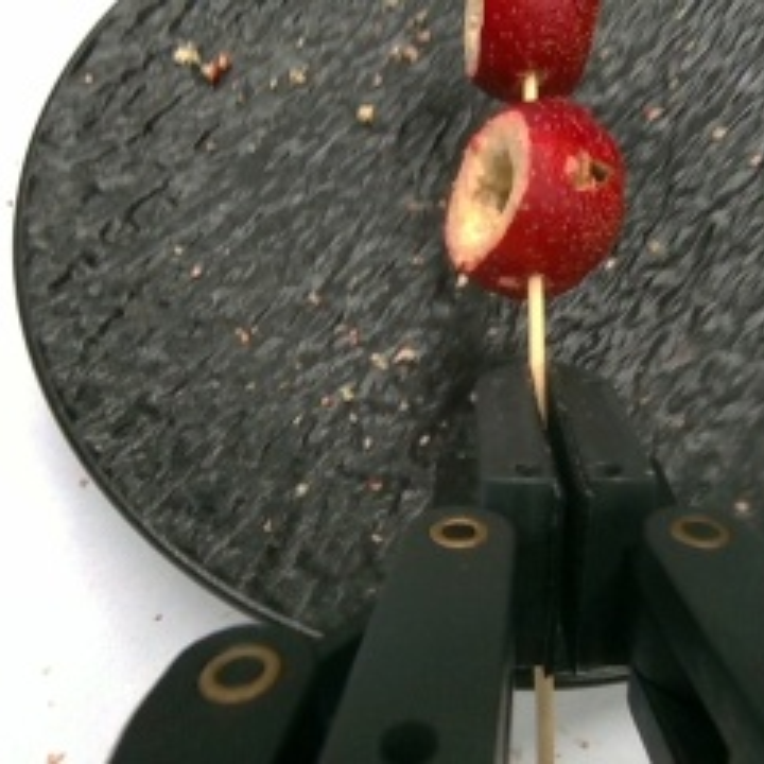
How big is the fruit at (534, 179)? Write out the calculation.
True size ~ 2.5 cm
Endpoints: (534, 103), (534, 275)
Apparent size = 275 - 103 = 172 px
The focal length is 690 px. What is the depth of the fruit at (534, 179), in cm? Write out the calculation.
Depth = focal length * true size / apparent size = 690 * 2.5 / 172 = 10.0 cm
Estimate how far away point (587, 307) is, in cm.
15.9
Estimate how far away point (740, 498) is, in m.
0.14
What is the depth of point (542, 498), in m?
0.08
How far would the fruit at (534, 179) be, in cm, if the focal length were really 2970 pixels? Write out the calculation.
Depth = focal length * true size / apparent size = 2970 * 2.5 / 172 = 43.2 cm
